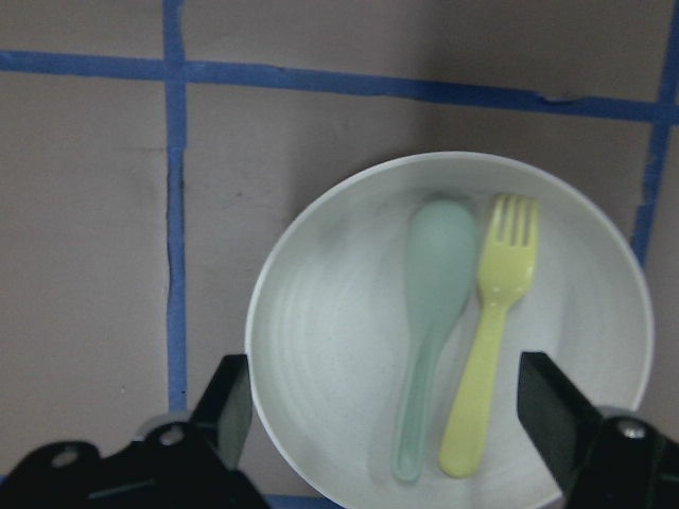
Question: Where is the fork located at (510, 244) left-right relative to the gripper fingers, and how far?
Answer: right 6.5 cm

Question: Check the wrist cam and decide if the hand goes up or down to aim at the fork.
Answer: up

Question: How deep is the fork relative to the fingertips, in the gripper's pointing direction?
Answer: 9.0 cm

